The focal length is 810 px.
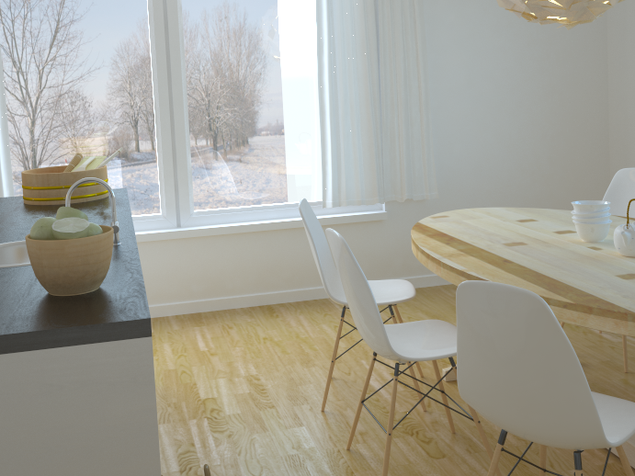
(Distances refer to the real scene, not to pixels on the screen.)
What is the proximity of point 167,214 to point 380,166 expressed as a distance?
1.40m

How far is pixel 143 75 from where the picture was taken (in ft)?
16.4

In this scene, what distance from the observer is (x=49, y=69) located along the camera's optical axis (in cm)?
486

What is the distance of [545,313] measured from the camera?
1994mm

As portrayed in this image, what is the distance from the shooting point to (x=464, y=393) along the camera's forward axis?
7.67 feet

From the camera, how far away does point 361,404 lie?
3190mm

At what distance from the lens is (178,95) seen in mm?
5046

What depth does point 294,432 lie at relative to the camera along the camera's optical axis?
344 cm

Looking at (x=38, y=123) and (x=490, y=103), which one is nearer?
(x=38, y=123)

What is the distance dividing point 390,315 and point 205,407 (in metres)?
1.60

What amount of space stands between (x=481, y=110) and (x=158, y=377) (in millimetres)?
2825

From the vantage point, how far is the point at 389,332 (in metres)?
3.16

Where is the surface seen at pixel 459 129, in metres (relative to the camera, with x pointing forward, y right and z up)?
(5.49, 0.96, 0.74)

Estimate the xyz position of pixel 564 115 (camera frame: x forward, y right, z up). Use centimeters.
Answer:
(567, 173, 86)

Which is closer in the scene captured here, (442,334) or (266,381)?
(442,334)

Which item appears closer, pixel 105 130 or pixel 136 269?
pixel 136 269

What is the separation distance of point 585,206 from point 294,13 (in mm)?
2628

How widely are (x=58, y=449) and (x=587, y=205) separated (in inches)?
90.2

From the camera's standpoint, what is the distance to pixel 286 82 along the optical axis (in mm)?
5235

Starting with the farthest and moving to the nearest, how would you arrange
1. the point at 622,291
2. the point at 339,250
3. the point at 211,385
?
1. the point at 211,385
2. the point at 339,250
3. the point at 622,291

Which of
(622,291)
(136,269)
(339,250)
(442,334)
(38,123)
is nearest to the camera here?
(136,269)

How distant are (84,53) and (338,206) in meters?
1.86

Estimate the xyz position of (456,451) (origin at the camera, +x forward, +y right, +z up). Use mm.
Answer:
(3203, 526, -805)
